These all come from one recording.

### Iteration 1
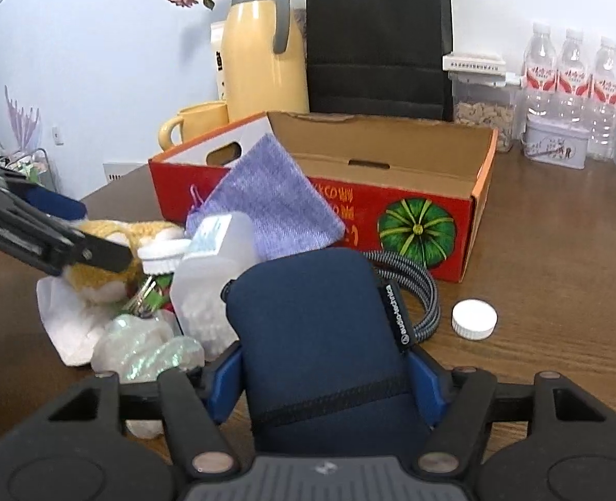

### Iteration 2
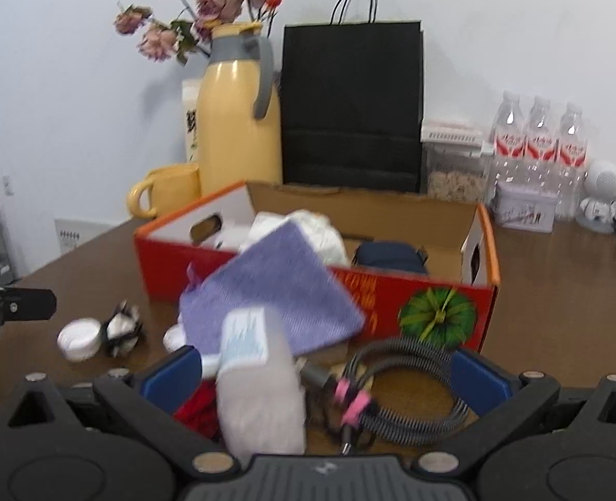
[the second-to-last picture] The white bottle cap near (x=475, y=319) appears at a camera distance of 22.7 cm.

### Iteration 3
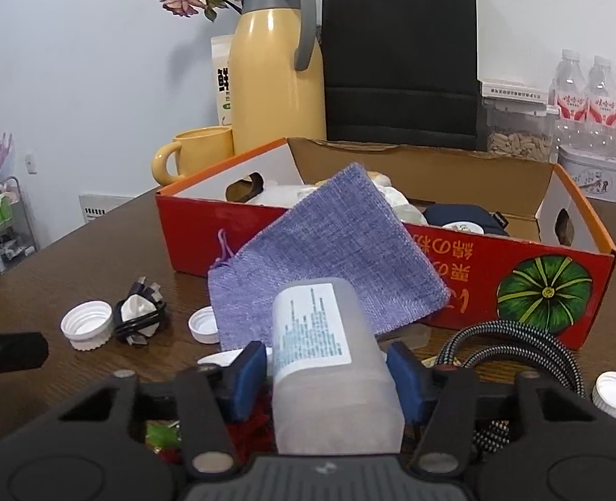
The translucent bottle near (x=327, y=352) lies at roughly 12.1 cm from the camera.
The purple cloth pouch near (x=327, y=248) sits 23.0 cm from the camera.
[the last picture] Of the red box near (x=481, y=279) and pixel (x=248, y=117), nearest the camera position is the red box near (x=481, y=279).
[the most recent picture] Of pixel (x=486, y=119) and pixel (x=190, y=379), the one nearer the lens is pixel (x=190, y=379).
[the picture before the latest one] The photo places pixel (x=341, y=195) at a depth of 49.8 cm.
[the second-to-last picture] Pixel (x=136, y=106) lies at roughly 90.1 cm from the camera.
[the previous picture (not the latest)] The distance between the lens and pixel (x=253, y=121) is 55.0 cm.
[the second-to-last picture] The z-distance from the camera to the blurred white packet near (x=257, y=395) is 18.1 cm.
